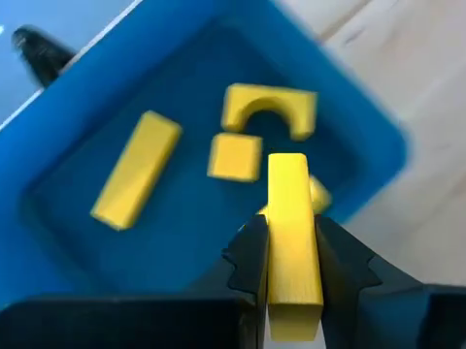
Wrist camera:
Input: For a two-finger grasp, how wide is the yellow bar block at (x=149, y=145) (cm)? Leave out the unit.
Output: 3.3
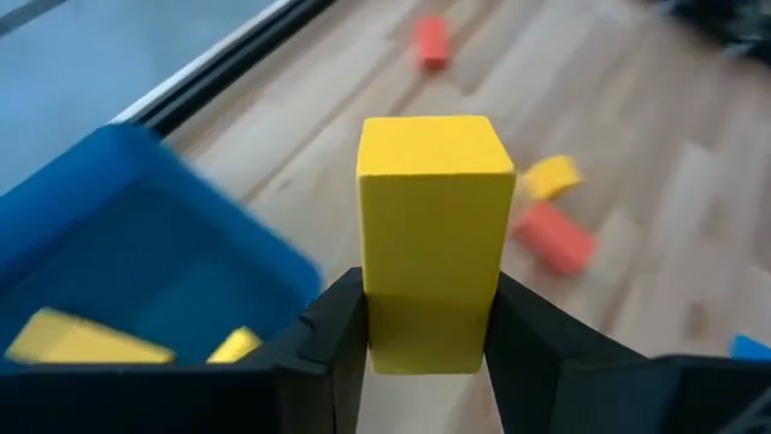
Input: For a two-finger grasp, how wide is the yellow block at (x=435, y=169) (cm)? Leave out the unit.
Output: 2.8
